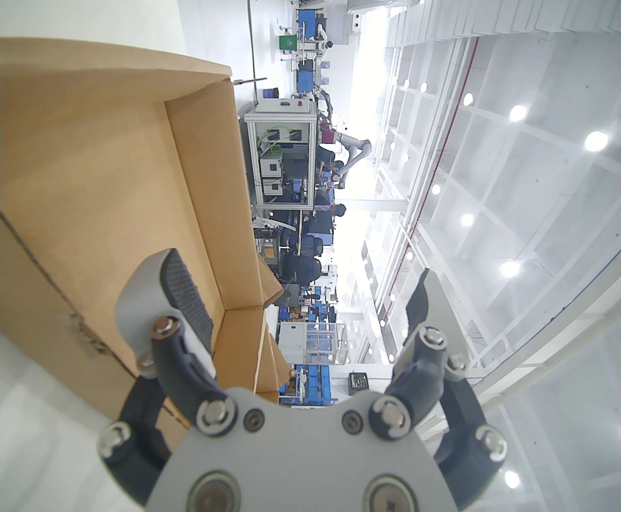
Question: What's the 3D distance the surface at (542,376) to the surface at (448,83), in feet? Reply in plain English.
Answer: Estimated: 11.9 feet.

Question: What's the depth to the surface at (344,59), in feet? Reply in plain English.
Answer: Looks like 14.4 feet.

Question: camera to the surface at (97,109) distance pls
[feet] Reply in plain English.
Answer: It's roughly 0.4 feet from the lens.

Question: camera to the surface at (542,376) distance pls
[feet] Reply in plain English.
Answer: The camera is 6.6 feet from the surface at (542,376).

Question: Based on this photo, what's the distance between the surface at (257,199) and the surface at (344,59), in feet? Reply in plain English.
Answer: approx 11.8 feet

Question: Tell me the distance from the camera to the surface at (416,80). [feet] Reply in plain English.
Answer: It's about 12.8 feet away.

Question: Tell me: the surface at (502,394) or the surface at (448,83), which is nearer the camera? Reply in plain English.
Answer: The surface at (502,394), by the look of it.

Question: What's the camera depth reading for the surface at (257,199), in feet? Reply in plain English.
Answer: 10.6 feet, roughly.

